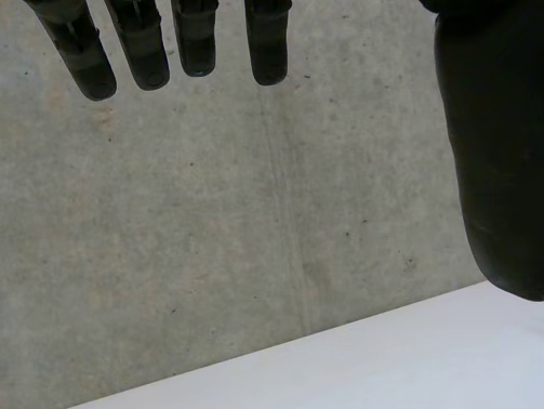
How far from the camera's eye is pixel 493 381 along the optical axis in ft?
1.682

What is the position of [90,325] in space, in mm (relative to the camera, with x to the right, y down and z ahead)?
(-269, 179, 627)

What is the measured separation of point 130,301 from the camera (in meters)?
0.641

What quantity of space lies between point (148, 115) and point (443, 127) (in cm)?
51.3

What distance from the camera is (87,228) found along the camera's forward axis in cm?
62.0

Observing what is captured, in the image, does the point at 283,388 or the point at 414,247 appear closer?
the point at 283,388

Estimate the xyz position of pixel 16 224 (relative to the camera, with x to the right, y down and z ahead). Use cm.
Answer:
(-35.9, 2.8, 59.7)

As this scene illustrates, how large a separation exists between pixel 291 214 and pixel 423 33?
1.325 ft

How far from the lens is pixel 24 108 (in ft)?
1.942

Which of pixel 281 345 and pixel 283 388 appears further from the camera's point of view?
pixel 281 345

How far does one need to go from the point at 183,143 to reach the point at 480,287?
1.949ft

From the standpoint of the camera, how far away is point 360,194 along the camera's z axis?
2.404ft

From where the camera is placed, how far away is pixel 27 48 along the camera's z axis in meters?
0.589

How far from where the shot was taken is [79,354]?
625mm

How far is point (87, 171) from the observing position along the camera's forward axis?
61.7cm

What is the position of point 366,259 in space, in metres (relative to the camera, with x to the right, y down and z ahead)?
(0.165, 0.096, 0.741)

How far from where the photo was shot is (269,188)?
2.263 feet

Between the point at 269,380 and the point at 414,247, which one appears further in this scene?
the point at 414,247

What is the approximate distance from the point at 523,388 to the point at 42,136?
2.310 ft

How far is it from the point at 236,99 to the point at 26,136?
0.305 meters

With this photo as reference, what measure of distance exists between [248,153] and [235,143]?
26mm
